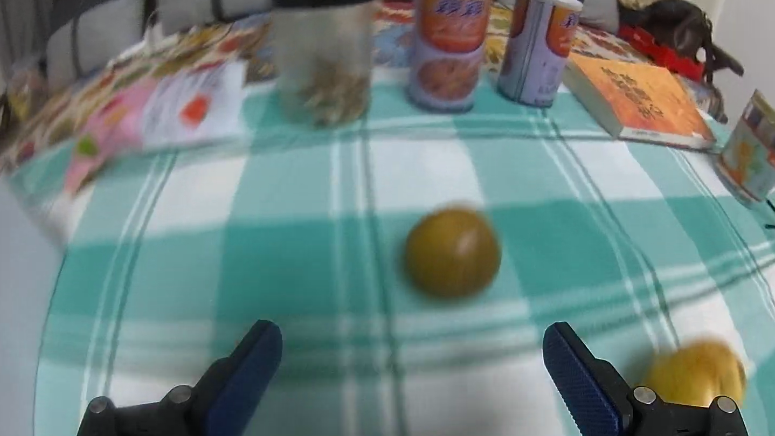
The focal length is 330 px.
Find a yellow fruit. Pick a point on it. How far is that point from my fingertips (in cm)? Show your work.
Where the fingertips would meet: pixel (410, 317), depth ≈ 13.1 cm
Yellow fruit: pixel (452, 255), depth ≈ 14.6 cm
Ahead = object depth - fingertip depth = 14.6 - 13.1 = 1.5 cm
Right of the fingertips ≈ 1.9 cm
Down from the fingertips ≈ -2.4 cm
Distance = √(ahead² + right² + down²) = √(1.5² + 1.9² + (-2.4)²) = 3.4 cm
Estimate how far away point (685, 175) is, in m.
0.26
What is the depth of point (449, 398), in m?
0.14
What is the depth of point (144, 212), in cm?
19.7
